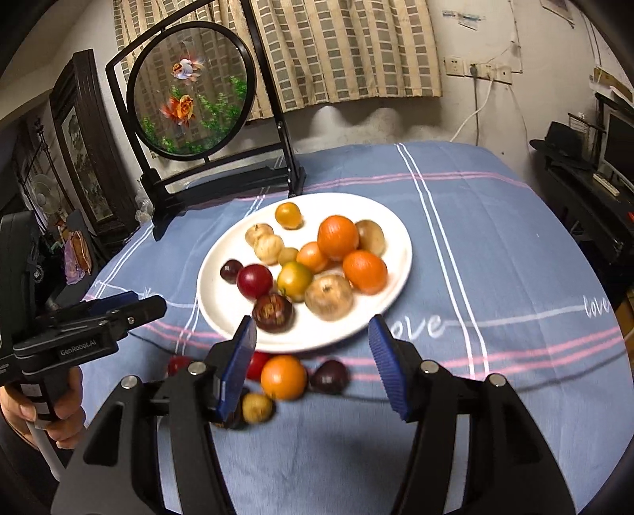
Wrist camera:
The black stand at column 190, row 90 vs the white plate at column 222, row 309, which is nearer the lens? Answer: Closer: the white plate
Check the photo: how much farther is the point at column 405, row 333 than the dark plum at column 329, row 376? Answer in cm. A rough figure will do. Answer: 3 centimeters, approximately.
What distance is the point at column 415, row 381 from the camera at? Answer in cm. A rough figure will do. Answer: 7 centimeters from the camera.
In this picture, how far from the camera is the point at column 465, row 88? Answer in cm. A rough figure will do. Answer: It's roughly 67 centimeters from the lens.
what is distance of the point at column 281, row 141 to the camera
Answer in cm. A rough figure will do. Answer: Looks like 40 centimeters.
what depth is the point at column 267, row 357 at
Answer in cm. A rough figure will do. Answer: Roughly 20 centimeters.
